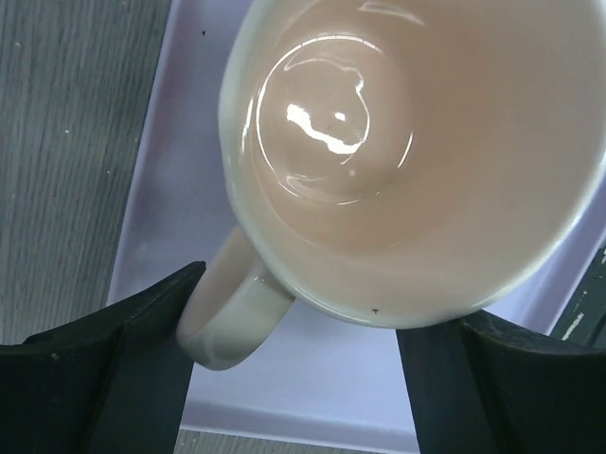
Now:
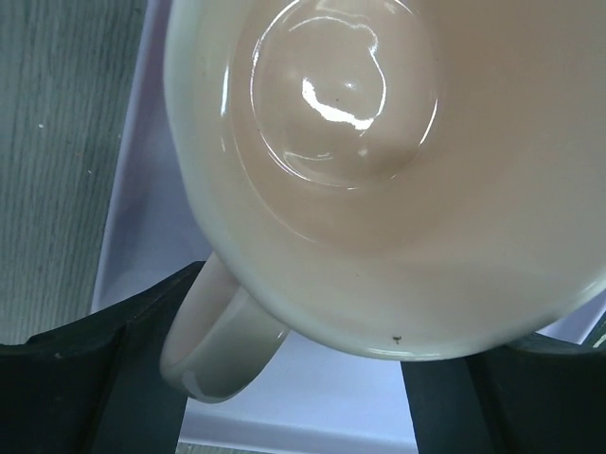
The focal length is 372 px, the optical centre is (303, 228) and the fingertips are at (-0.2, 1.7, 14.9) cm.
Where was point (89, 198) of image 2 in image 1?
[107, 195]
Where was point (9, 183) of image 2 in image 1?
[36, 183]
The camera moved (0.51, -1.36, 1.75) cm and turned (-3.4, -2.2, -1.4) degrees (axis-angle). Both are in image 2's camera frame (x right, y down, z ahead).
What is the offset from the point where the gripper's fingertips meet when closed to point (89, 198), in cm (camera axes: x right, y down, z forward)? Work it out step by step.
Match in image 1: (107, 195)
Lens distortion: small
With the camera's turn undone = (107, 195) rotated by (3.4, 2.2, 1.4) degrees = (125, 169)
Parallax in x = 125 − 89 = 36 px
Pixels from centre = 125 − 303 = -178 px
Depth = (focal length × move right − pixels from centre × move ahead) ÷ parallax = (372 × 0.51 − (-178) × 1.75) ÷ 36 = (189.72 − (-311.5)) ÷ 36 = 501.22 ÷ 36 = 13.9 cm
Right of the camera = (x − centre x) × depth ÷ focal length = (89 − 303) × 13.9 ÷ 372 = -8.0 cm
Down from the camera = (y − centre y) × depth ÷ focal length = (198 − 228) × 13.9 ÷ 372 = -1.1 cm
Offset = (right, down, depth) − fingertips = (-8.0, -1.1, 13.9) − (-0.2, 1.7, 14.9) = (-7.8, -2.8, -1.0) cm
Between the fingers? no
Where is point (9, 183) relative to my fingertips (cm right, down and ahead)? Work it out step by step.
Match in image 1: (36, 183)
Lens distortion: small
With the camera's turn undone = (36, 183) rotated by (3.4, 2.2, 1.4) degrees = (56, 156)
Parallax in x = 56 − 9 = 47 px
Pixels from centre = 56 − 303 = -247 px
Depth = (focal length × move right − pixels from centre × move ahead) ÷ parallax = (372 × 0.51 − (-247) × 1.75) ÷ 47 = (189.72 − (-432.25)) ÷ 47 = 621.97 ÷ 47 = 13.2 cm
Right of the camera ≈ -10.6 cm
Down from the camera ≈ -1.6 cm
Offset = (right, down, depth) − fingertips = (-10.6, -1.6, 13.2) − (-0.2, 1.7, 14.9) = (-10.4, -3.3, -1.7) cm
Between the fingers? no
